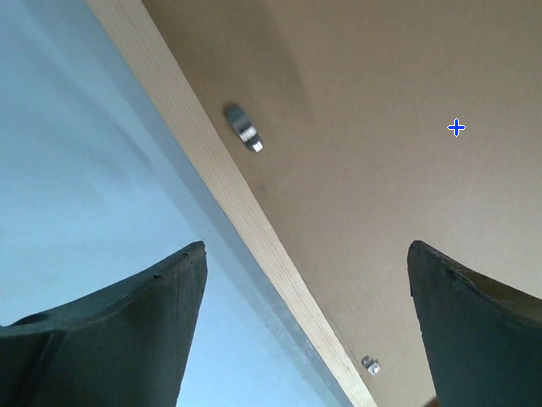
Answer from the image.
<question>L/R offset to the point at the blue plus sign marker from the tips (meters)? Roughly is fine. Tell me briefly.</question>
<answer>About 0.09 m to the right.</answer>
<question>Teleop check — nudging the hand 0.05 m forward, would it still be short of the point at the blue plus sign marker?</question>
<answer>yes</answer>
